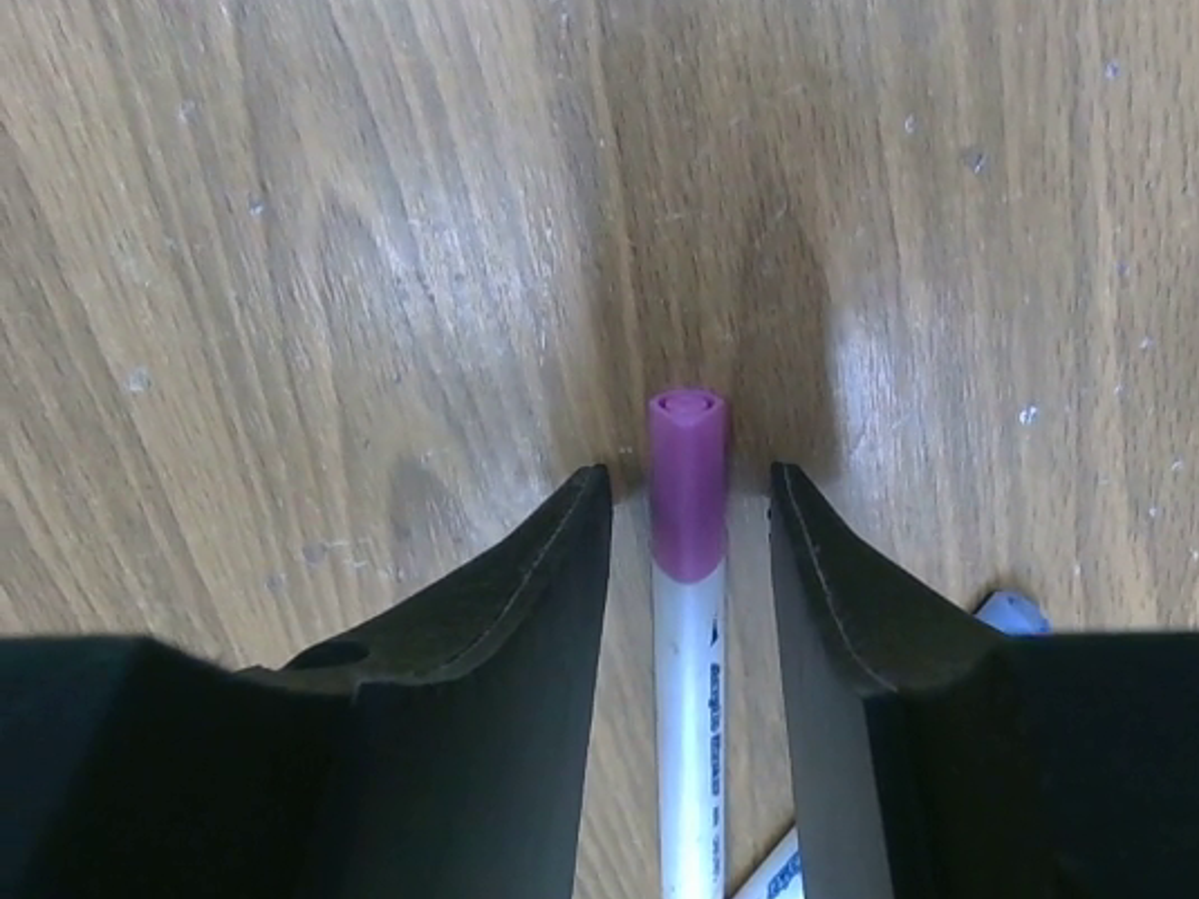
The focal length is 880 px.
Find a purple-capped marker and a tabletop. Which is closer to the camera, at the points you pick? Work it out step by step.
Purple-capped marker: at (689, 678), depth ≈ 15.9 cm
Tabletop: at (272, 162), depth ≈ 13.1 cm
Compare the depths: 13.1 < 15.9
Closer to the camera: tabletop
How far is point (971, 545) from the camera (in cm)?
16.0
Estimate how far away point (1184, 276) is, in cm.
14.2
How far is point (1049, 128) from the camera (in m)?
0.13
